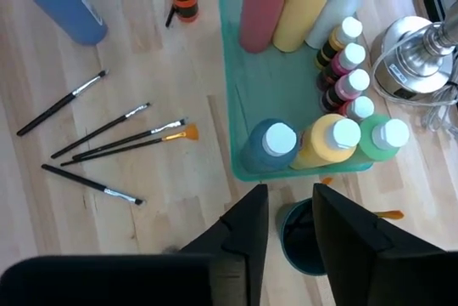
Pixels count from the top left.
[request] side-to-side offset of the paintbrush at pixel (189, 134) from fingertips
Roughly is fine. Use a full sentence.
[reply] For the fingers to line up with the paintbrush at pixel (189, 134), the hand should shift 5in left.
[request] Measure how far the teal tray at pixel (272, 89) is from the gripper's fingertips. Roughly is fine. Use a full sentence.
[reply] The distance separating the teal tray from the fingertips is 13in.
[request] If the hand keeps moving straight where it points, how far until the fingertips are level with the paintbrush at pixel (189, 134)? Roughly is fine. Use a full sentence.
[reply] Projected onto the approach axis, the distance from the fingertips to the paintbrush at pixel (189, 134) comes to 11in.
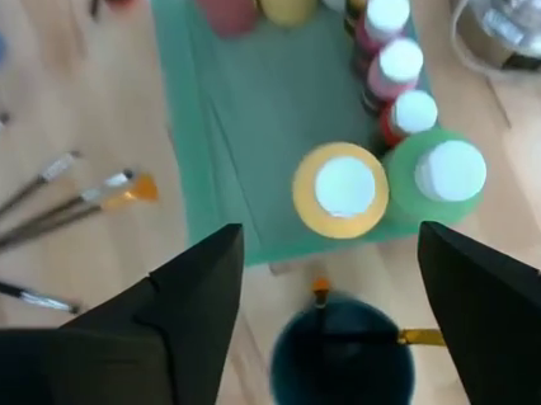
[request] side-to-side offset of the green bottle from fingertips
Roughly is fine. Use a full sentence.
[reply] For the fingers to line up with the green bottle, the hand should shift 2in right.
[request] If the hand keeps moving straight where it points, how far until the fingertips are level with the green bottle? Roughly is fine. Use a full sentence.
[reply] Projected onto the approach axis, the distance from the fingertips to the green bottle comes to 3in.
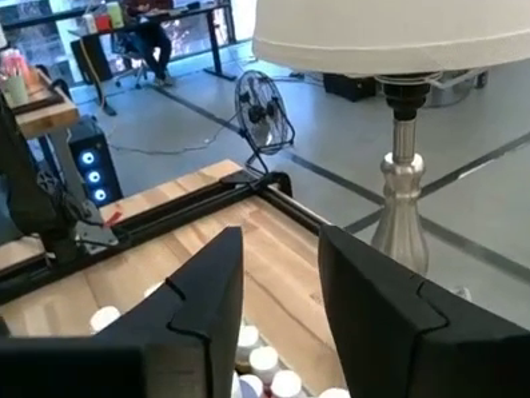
[request] If the hand keeps moving straight where it points, how far until the fingertips are level with the white shade at pixel (379, 4)? Roughly is fine. Use a full sentence.
[reply] Projected onto the approach axis, the distance from the fingertips to the white shade at pixel (379, 4) comes to 6in.
